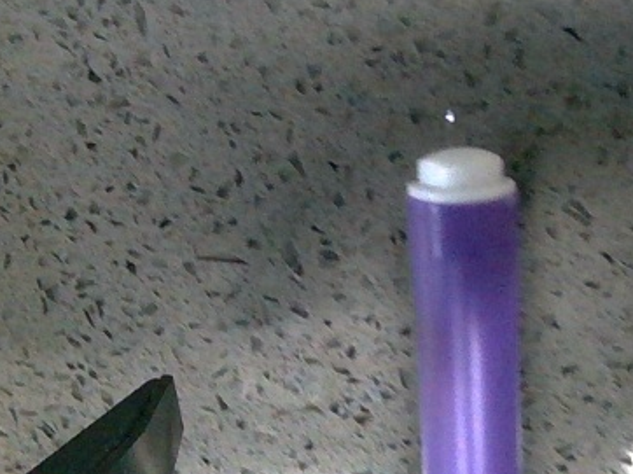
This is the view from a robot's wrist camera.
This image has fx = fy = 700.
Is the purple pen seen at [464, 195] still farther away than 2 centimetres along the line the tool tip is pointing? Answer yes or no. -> No.
